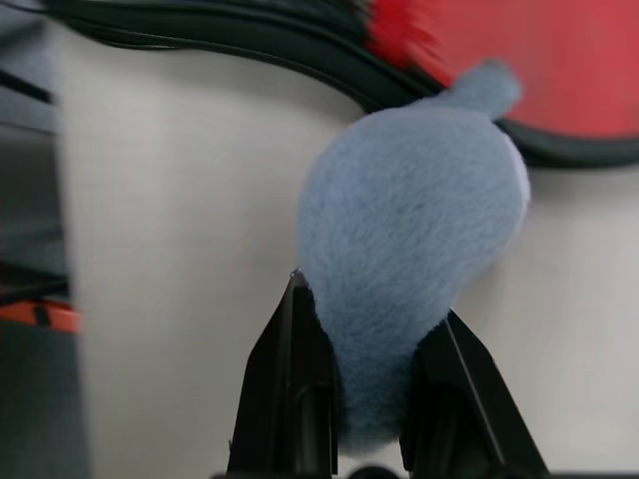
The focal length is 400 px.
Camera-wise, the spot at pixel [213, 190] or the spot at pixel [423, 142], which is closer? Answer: spot at pixel [423, 142]
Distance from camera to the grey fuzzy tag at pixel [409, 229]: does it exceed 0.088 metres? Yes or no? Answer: No
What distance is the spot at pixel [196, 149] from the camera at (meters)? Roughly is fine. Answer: 0.13
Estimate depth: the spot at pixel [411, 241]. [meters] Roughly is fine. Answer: 0.06
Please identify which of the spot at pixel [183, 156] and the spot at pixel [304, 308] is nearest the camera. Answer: spot at pixel [304, 308]
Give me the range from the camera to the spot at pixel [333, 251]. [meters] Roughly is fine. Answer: 0.06
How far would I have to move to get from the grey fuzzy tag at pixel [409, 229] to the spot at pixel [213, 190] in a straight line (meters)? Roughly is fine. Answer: 0.09
